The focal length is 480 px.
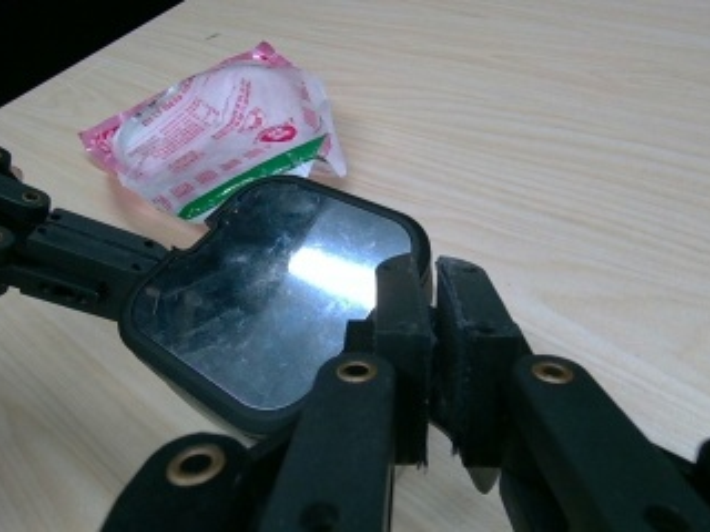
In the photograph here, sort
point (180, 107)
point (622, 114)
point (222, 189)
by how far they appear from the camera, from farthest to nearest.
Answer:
point (180, 107), point (622, 114), point (222, 189)

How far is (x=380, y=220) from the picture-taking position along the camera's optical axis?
136mm

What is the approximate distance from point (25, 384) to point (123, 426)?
0.066 metres

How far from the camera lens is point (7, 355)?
10.21 inches

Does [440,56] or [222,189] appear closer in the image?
[222,189]

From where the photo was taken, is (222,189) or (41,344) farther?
(41,344)

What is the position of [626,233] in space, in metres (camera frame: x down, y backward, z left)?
(-0.016, -0.227, -0.133)

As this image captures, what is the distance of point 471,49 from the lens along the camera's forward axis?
0.365 m

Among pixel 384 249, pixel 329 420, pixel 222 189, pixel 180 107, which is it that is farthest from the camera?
pixel 180 107

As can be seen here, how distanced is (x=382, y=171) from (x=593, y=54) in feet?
0.601

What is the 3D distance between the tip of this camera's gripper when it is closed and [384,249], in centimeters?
2.0

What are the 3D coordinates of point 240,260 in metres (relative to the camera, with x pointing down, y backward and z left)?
(-0.002, -0.143, 0.033)

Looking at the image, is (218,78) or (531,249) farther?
(218,78)

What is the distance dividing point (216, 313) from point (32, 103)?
0.436 m

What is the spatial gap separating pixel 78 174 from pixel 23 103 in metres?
0.163

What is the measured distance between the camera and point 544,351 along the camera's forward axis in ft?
0.649

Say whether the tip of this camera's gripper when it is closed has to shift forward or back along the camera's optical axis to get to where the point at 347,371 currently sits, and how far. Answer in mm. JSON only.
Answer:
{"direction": "back", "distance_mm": 40}

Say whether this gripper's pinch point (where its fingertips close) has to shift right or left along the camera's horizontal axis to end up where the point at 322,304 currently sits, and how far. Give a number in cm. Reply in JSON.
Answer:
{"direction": "left", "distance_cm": 2.3}

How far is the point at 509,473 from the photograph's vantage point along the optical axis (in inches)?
2.79

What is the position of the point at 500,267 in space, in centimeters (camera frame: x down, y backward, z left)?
(0.1, -23.0, -7.1)

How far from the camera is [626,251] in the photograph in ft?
0.726

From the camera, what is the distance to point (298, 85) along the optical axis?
0.281 meters

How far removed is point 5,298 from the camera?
288mm

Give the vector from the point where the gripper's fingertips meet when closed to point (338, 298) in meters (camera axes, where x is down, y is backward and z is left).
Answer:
(0.001, -0.003, 0.020)

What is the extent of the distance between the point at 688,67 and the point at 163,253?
33.9 cm

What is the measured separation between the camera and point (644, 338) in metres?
0.192

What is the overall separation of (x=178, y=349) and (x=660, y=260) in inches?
8.15
